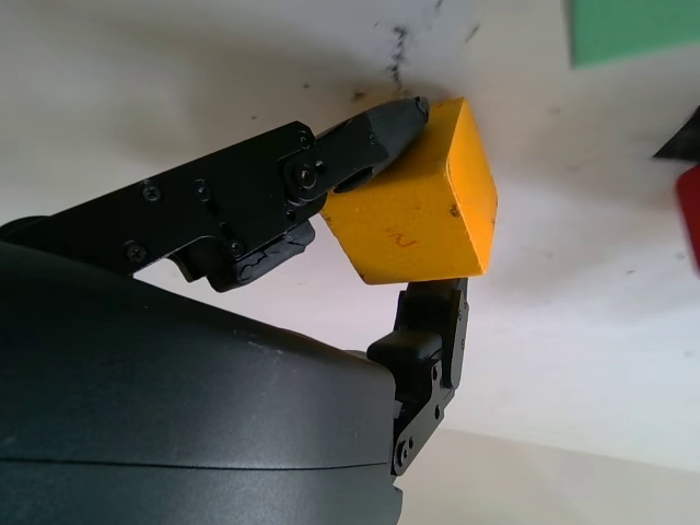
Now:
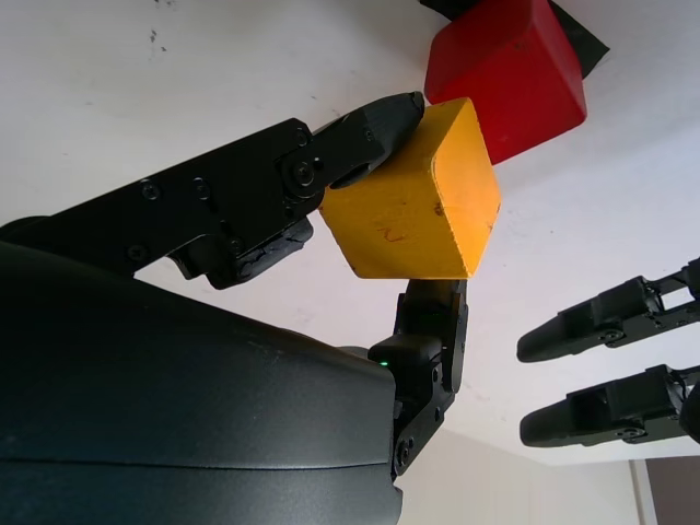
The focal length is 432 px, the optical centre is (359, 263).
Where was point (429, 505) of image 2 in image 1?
out of view
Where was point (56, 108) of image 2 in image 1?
[273, 290]
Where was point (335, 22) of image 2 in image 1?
[548, 189]
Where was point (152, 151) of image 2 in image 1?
[356, 303]
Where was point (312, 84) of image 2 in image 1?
[522, 237]
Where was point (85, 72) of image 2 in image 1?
[297, 266]
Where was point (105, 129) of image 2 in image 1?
[314, 296]
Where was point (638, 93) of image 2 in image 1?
out of view
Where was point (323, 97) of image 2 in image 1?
[534, 244]
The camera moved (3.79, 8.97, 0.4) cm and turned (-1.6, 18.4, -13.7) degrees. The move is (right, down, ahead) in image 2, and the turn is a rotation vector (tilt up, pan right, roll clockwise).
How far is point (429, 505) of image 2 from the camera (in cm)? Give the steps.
Match in image 1: out of view, so can't triangulate
Estimated depth ≈ 84.3 cm
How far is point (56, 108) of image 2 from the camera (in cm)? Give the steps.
Match in image 1: (273, 290)
Lens distortion: small
Corrected for the turn = (273, 290) rotated by (1.6, -18.4, 13.7) degrees = (111, 239)
Parallax in y = 239 - 108 = 131 px
Pixels from centre = 239 - 263 = -24 px
Depth = (focal length * move down - pixels from centre * move ahead) / parallax = (432 * 8.97 - (-24) * 0.4) / 131 = (3875.04 - (-9.6)) / 131 = 3884.64 / 131 = 29.7 cm
